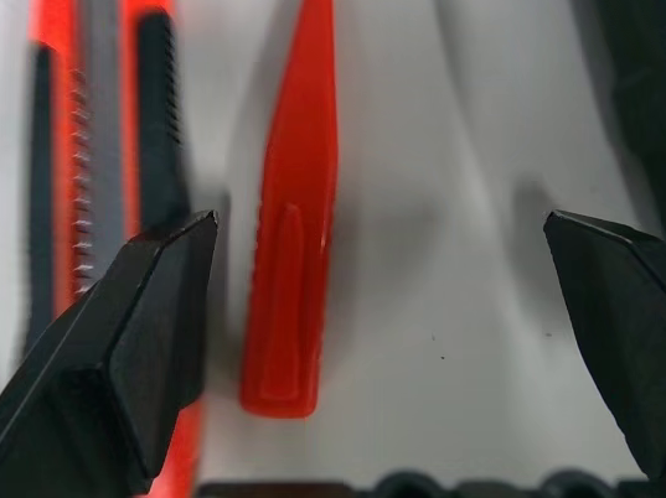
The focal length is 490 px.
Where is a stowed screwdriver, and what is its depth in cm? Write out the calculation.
Pixel: (300, 162)
Edges: (266, 157), (336, 163)
Span in pixels = sqrt((336 - 266)^2 + (163 - 157)^2) = 70 px
Physical span ≈ 1.5 cm
Depth = focal length * physical span / span in pixels = 490 * 1.5 / 70 = 10.5 cm
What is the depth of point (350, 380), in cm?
10.4
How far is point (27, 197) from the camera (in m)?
0.097
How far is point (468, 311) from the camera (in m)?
0.107
